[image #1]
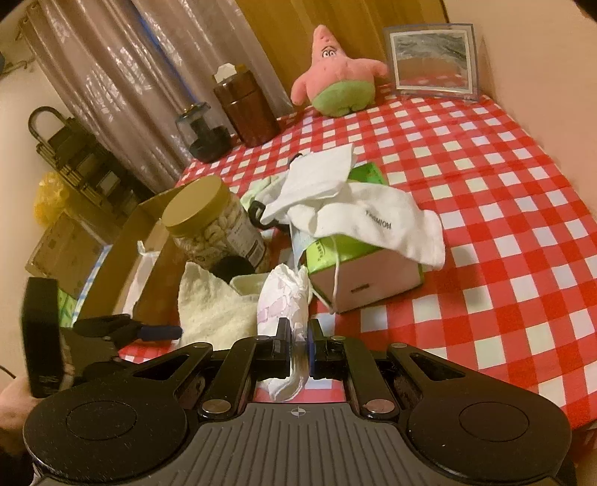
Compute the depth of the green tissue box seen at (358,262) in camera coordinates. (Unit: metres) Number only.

0.233

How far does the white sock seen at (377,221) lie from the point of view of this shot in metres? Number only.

0.221

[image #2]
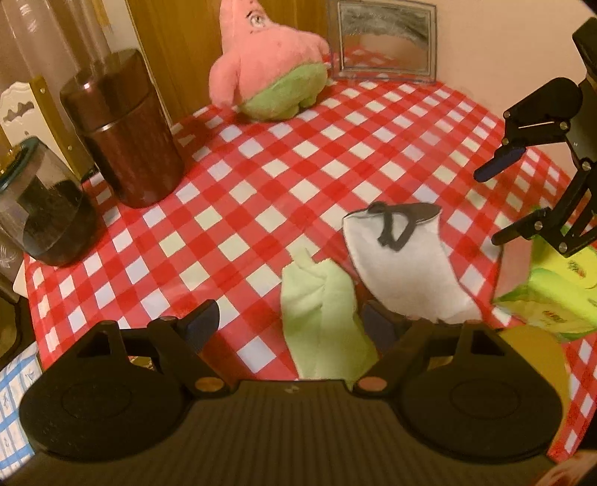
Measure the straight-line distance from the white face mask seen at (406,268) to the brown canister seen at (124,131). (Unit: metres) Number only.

0.345

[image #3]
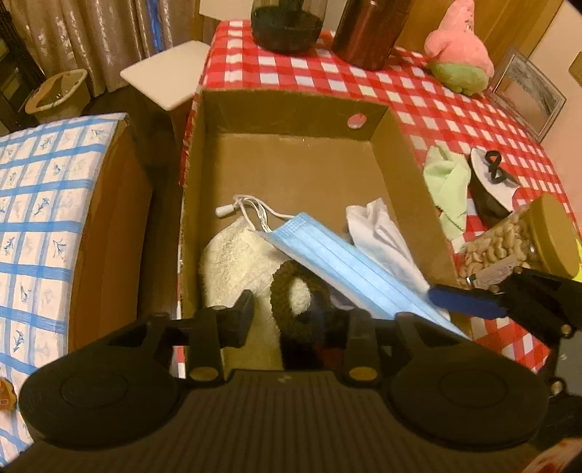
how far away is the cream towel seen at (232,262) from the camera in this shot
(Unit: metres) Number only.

0.205

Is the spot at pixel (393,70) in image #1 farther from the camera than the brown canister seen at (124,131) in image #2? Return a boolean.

True

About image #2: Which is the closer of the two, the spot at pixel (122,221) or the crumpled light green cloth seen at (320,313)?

crumpled light green cloth seen at (320,313)

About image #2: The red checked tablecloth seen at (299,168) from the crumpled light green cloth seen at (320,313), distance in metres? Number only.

0.195

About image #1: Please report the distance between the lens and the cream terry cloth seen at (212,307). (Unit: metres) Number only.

0.313

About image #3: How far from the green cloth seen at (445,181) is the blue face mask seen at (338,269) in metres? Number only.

0.259

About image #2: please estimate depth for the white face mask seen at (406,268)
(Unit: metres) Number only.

0.267

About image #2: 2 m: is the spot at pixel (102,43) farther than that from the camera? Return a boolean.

False

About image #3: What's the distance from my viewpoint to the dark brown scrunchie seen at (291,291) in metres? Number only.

0.158

